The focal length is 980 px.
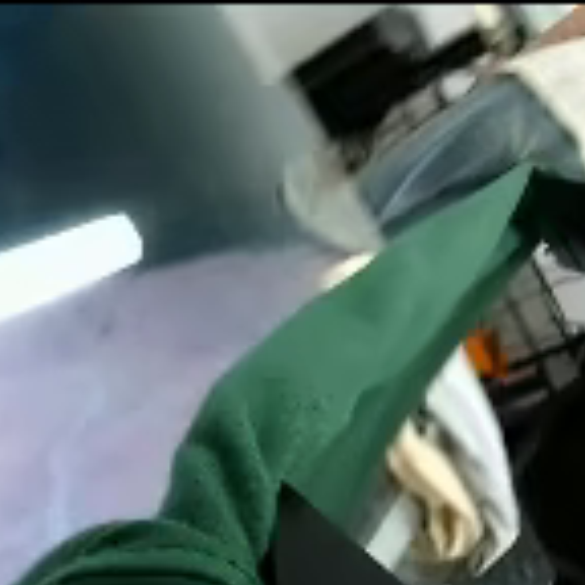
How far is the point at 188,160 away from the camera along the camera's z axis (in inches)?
36.00

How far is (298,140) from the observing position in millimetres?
1144

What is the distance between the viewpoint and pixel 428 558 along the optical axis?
1.003 meters

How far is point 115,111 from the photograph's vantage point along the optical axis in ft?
2.769

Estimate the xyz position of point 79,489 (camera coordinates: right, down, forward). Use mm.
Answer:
(-137, 127, 616)

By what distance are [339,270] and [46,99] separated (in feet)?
1.368

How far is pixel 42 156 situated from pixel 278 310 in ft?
0.947

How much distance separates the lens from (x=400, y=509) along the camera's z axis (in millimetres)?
988

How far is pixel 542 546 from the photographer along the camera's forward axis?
51.95 inches

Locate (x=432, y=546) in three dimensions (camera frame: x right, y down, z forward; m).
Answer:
(0.148, 0.268, 1.022)

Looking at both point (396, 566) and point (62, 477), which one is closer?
point (62, 477)

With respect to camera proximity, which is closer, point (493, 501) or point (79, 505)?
point (79, 505)

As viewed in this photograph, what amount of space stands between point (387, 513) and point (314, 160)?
1.399ft

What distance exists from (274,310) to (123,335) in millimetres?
231

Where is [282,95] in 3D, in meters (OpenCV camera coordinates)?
(-0.012, -0.231, 1.163)

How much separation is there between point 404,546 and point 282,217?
358 millimetres

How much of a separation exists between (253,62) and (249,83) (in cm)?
4.4

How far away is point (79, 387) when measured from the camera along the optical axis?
65.7 cm

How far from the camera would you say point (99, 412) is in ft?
2.178

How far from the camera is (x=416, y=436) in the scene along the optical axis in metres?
1.025

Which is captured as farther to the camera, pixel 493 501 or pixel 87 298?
pixel 493 501
